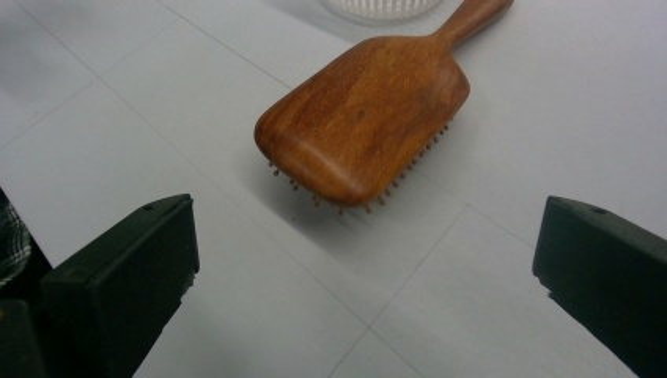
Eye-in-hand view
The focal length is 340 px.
<question>Which is closer to where the photo was taken from, pixel (285, 48) or pixel (357, 82)?</question>
<answer>pixel (357, 82)</answer>
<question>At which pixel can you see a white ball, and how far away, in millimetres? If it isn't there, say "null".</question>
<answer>null</answer>
<question>Distance of the hairbrush from the lens? Roughly is fine. If it isn't there, say "null".</question>
<answer>~180 mm</answer>
